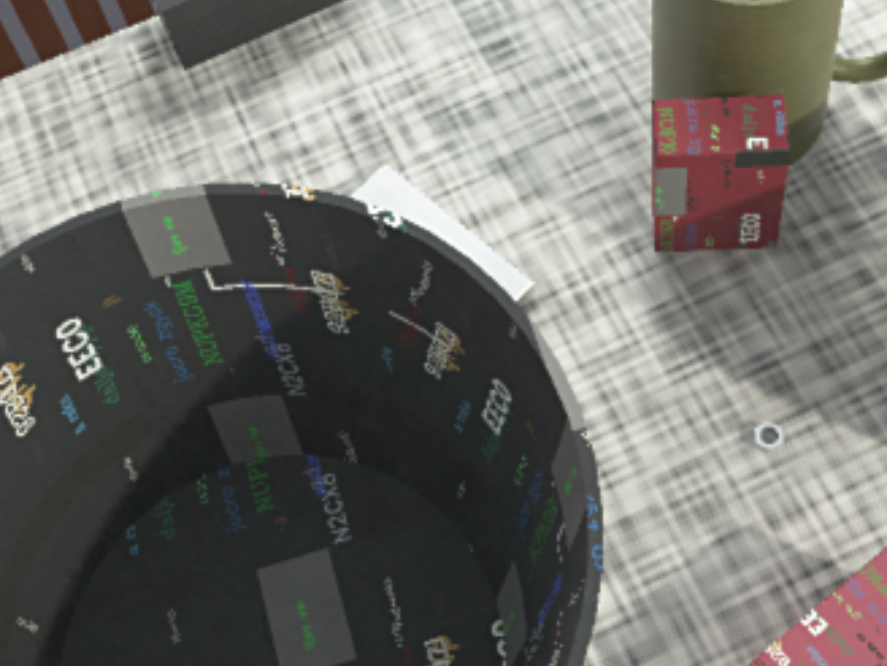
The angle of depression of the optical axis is 63 deg.
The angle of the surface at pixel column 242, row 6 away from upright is 0 deg.
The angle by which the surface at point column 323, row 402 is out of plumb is 14 deg.
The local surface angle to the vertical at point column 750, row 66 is 0 deg.
